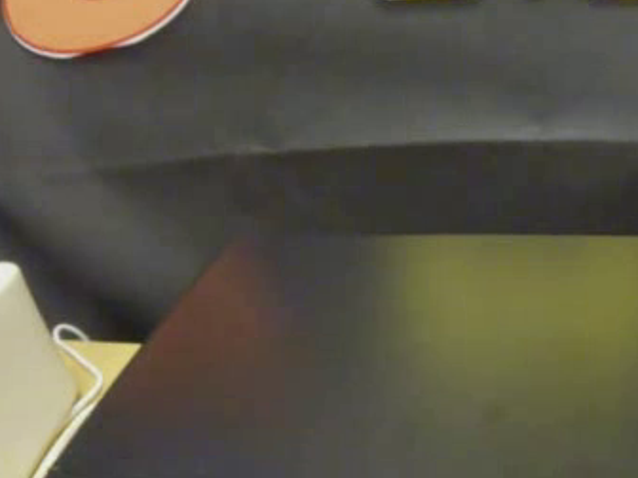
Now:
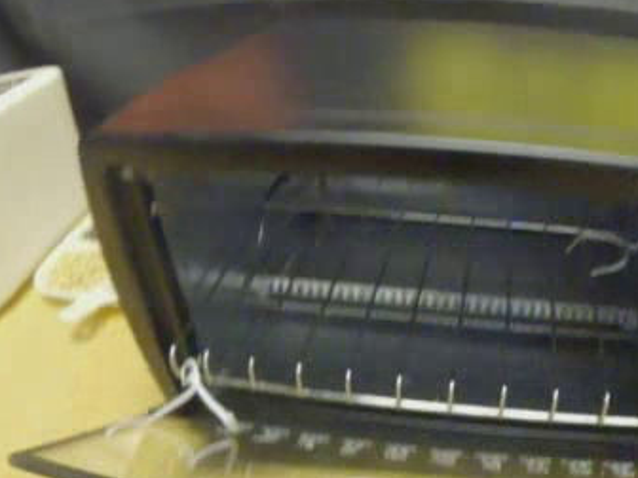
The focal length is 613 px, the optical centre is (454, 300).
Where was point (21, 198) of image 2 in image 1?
[0, 411]
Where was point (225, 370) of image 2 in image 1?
out of view
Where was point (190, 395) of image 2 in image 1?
out of view
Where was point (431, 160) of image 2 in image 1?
out of view
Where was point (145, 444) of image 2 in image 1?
out of view
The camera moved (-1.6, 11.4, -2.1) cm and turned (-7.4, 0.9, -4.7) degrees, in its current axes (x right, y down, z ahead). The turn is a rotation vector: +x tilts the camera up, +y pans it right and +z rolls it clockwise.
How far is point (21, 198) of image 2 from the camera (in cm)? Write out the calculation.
Same point in image 1: (0, 411)
Lens distortion: too large to triangulate
Depth by eye ≈ 38.5 cm
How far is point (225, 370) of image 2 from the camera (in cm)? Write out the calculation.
Same point in image 1: out of view, so can't triangulate
Depth by eye ≈ 30.5 cm
